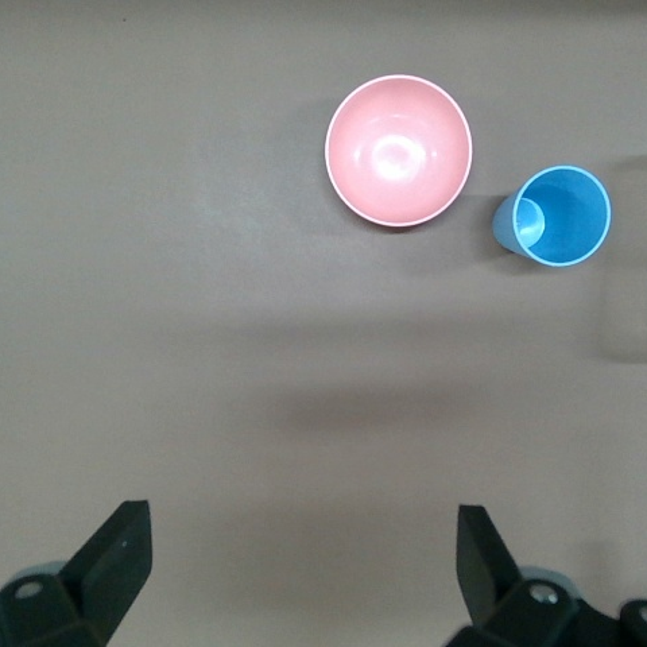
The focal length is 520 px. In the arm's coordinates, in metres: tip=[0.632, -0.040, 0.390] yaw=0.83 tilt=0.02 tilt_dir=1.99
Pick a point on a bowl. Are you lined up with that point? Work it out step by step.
Bowl: pixel (398, 142)
Going straight down, the gripper lands at: (327, 344)
Gap right in the image ≈ 0.075 m
Gap up in the image ≈ 0.203 m
Image right, in the arm's axes = (cos(yaw), sin(yaw)) = (cos(0.83), sin(0.83)) = (0.675, 0.738)
Image up, in the arm's axes = (-sin(yaw), cos(yaw)) = (-0.738, 0.675)
Move = gap right × image right + gap up × image up = 0.075 × (0.675, 0.738) + 0.203 × (-0.738, 0.675) = (-0.099, 0.192) m
New position = tip + move = (0.632, -0.040) + (-0.099, 0.192) = (0.533, 0.152) m
Distance to move = √((-0.099)² + 0.192²) = 0.216 m
Lined up (within 0.02 m)? 0.216 ≥ 0.02, so no
